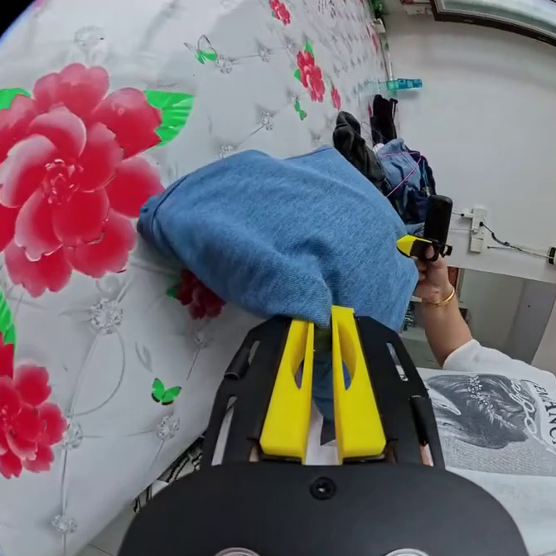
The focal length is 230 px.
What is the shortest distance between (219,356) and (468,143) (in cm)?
192.6

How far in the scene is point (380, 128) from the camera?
96.9 cm

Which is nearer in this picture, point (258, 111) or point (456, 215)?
point (258, 111)

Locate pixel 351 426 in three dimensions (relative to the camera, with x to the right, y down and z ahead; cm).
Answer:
(2.1, 4.5, 5.9)

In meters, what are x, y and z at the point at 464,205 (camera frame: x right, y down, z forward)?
(1.288, -0.579, 1.279)

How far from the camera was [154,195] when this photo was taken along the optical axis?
0.757 feet

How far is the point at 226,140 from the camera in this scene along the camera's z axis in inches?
11.98

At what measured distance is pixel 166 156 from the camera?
23.6 centimetres

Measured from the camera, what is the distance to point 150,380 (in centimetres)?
23.4

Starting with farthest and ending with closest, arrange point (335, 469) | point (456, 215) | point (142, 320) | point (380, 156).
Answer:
1. point (456, 215)
2. point (380, 156)
3. point (142, 320)
4. point (335, 469)

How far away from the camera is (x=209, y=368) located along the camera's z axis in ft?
1.01

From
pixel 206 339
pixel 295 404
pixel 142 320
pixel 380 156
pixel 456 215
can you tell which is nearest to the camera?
pixel 295 404

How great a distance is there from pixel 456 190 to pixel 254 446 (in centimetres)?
188.9

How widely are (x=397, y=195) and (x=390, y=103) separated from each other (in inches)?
23.01

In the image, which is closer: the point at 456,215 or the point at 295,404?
the point at 295,404

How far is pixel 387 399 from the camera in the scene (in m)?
0.06

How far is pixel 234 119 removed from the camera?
12.32 inches

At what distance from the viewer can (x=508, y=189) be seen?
103.4 cm

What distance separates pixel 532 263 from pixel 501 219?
425 mm

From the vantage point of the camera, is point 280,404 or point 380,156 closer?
point 280,404

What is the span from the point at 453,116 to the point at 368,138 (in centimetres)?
101.1

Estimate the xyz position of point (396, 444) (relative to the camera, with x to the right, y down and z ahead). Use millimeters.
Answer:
(33, 48, 50)

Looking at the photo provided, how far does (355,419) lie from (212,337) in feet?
0.91
